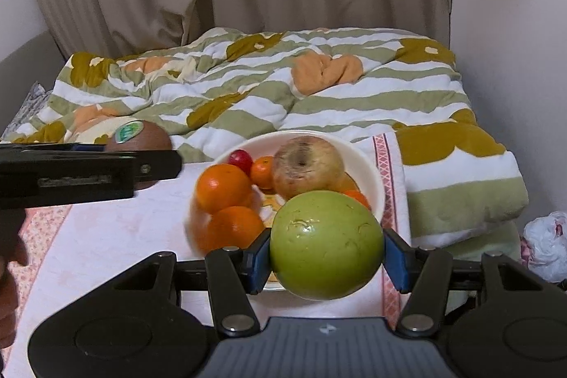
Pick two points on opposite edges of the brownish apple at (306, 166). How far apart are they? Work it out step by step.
Physical span ≈ 6.9 cm
Endpoints: (271, 172), (343, 160)
Span in the image = √((343 - 271)² + (172 - 160)²) = 73 px
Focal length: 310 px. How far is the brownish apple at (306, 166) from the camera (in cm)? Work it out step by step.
Depth = focal length × physical span / span in the image = 310 × 6.9 / 73 = 29.3 cm
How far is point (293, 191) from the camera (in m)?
0.28
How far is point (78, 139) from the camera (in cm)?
74.5
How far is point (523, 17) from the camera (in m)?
0.61
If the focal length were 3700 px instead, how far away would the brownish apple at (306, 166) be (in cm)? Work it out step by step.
Depth = focal length × physical span / span in the image = 3700 × 6.9 / 73 = 349.7 cm
